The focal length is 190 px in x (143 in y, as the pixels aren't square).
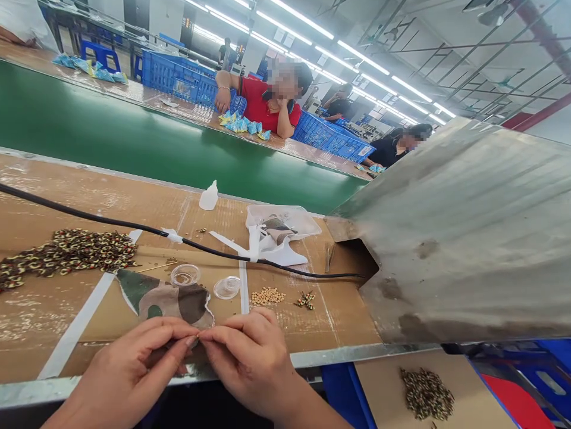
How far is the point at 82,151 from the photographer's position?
692mm

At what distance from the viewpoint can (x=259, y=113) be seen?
1.142 metres

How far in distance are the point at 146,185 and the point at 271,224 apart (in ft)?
0.965

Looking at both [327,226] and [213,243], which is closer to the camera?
[213,243]

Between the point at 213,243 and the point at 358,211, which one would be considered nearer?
the point at 213,243

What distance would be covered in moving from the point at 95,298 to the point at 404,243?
1.638ft

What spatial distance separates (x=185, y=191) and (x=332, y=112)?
3786 millimetres

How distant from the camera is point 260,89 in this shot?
1.099 m

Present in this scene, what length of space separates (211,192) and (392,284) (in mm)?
427

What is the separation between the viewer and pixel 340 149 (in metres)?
1.529

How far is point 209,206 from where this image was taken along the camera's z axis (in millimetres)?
397

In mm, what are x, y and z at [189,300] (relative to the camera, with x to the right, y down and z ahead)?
(-135, 159, 251)

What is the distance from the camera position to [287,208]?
49.4cm

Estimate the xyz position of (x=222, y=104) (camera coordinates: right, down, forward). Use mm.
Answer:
(-327, -757, 951)

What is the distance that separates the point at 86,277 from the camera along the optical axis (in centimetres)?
22.1

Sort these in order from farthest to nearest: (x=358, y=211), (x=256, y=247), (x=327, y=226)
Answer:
(x=327, y=226), (x=358, y=211), (x=256, y=247)

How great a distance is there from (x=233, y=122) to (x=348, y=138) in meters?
0.918

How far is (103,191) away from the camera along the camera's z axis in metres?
0.319

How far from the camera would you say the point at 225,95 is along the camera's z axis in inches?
37.14

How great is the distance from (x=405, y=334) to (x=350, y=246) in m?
0.255

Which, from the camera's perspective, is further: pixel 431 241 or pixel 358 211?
pixel 358 211

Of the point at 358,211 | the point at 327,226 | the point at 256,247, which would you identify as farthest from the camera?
the point at 327,226

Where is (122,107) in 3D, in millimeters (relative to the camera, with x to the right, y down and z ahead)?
(-661, -575, 693)
